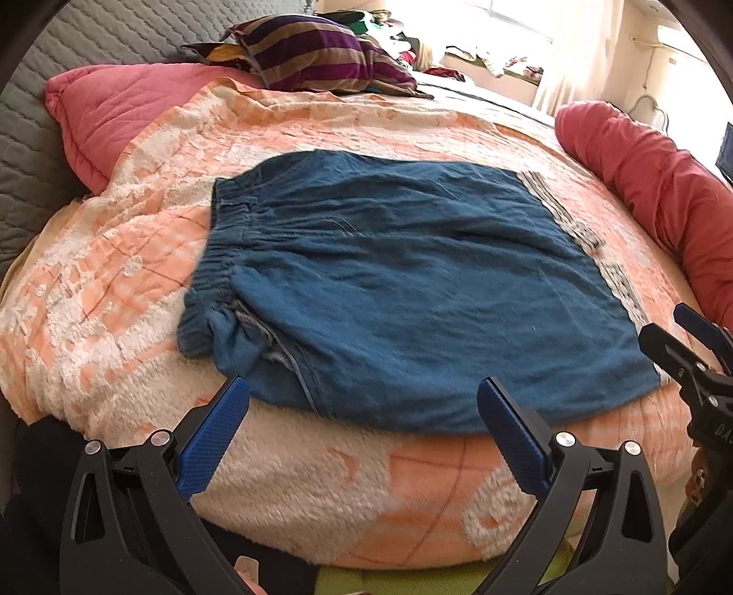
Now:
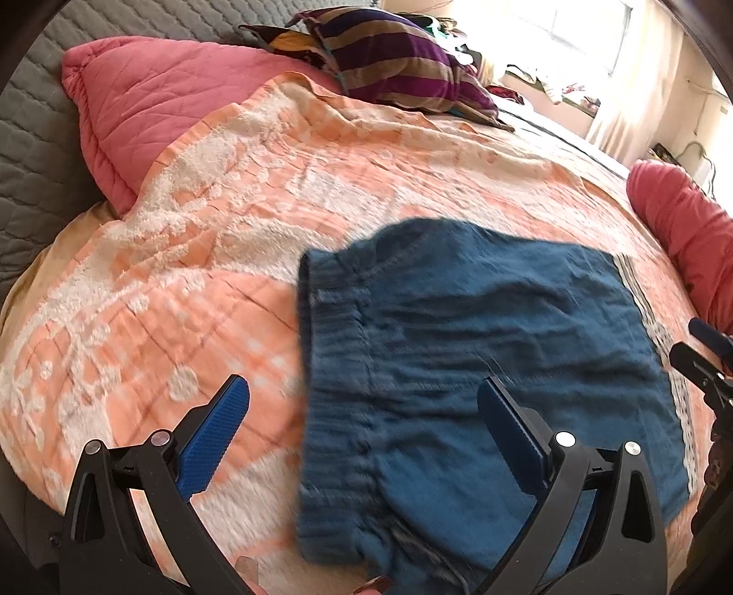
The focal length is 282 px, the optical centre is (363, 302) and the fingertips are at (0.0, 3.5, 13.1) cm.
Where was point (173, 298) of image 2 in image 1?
[133, 226]
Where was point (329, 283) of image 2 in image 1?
[227, 194]
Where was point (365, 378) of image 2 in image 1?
[240, 234]
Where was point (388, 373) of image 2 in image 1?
[256, 230]
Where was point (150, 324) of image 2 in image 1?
[117, 242]
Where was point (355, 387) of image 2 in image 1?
[233, 239]
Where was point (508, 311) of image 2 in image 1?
[364, 195]
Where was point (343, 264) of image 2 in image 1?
[238, 183]
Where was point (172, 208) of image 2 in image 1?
[135, 182]
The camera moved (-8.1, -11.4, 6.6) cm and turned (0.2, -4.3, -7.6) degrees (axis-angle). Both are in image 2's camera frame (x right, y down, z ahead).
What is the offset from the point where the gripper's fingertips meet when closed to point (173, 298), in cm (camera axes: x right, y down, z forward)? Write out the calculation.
In image 1: (133, 226)
Lens distortion: too large to triangulate
Depth: about 18.4 cm
Right of the camera: about -14.9 cm
Down from the camera: about -0.3 cm
From the fingertips = (right, down, depth) - fingertips = (-14.9, -0.3, 18.4) - (0.0, 3.5, 13.1) = (-14.9, -3.8, 5.3) cm
Between the fingers? no
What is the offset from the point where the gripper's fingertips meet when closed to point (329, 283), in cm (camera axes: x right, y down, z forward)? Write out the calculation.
In image 1: (227, 194)
Lens distortion: too large to triangulate
Depth: about 19.8 cm
Right of the camera = (x - centre x) * depth / focal length = (329 - 363) * 19.8 / 282 = -2.4 cm
Down from the camera = (y - centre y) * depth / focal length = (283 - 302) * 19.8 / 282 = -1.3 cm
From the fingertips = (right, down, depth) - fingertips = (-2.4, -1.3, 19.8) - (0.0, 3.5, 13.1) = (-2.4, -4.8, 6.7) cm
Between the fingers? no
